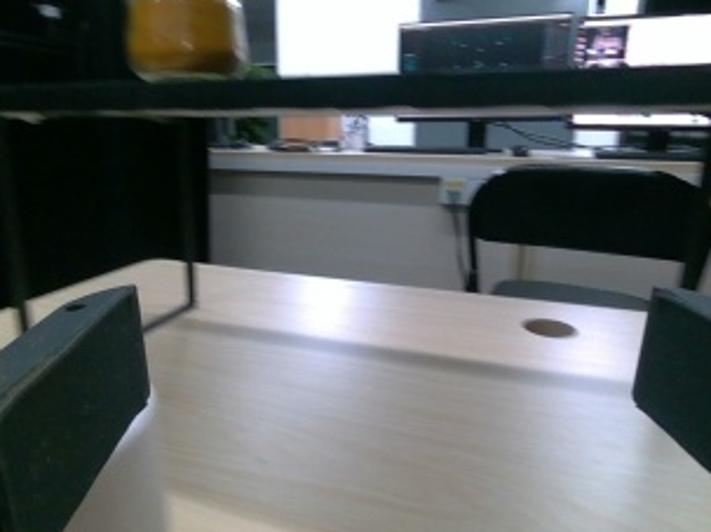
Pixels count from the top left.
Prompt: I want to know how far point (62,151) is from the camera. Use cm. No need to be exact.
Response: Its depth is about 145 cm.

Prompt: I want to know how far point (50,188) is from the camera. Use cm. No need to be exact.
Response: Its depth is about 144 cm.

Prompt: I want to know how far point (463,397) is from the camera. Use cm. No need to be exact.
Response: Its depth is about 39 cm.

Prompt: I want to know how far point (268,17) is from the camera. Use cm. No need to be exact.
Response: Its depth is about 395 cm.

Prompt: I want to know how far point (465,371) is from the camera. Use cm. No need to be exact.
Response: Its depth is about 43 cm.

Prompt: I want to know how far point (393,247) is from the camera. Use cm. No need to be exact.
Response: Its depth is about 174 cm.

